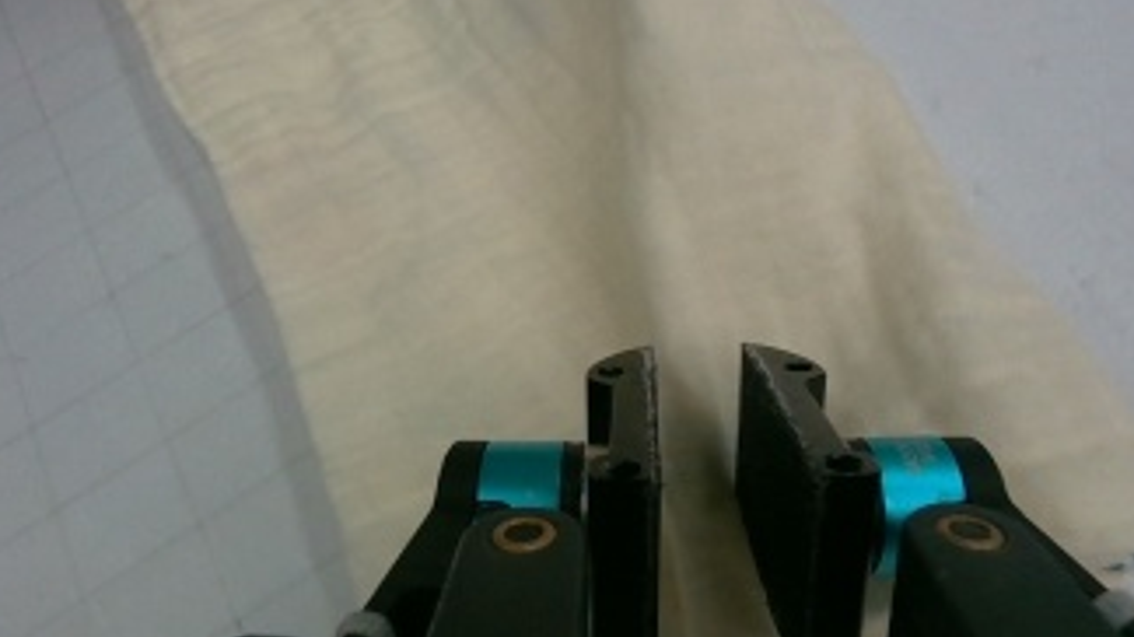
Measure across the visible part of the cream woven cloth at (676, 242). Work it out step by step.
Real span: about 12.7 cm
Edge pixels: (320, 443), (906, 113)
Apparent span = sqrt((906 - 320)^2 + (443 - 113)^2) = 673 px
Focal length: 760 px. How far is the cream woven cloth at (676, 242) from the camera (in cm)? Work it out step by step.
Distance from the camera = focal length * real span / apparent span = 760 * 12.7 / 673 = 14.3 cm
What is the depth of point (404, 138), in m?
0.164
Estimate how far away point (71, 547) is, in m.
0.139
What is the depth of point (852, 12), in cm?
15.8
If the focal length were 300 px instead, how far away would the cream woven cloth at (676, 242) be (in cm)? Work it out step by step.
Distance from the camera = focal length * real span / apparent span = 300 * 12.7 / 673 = 5.7 cm
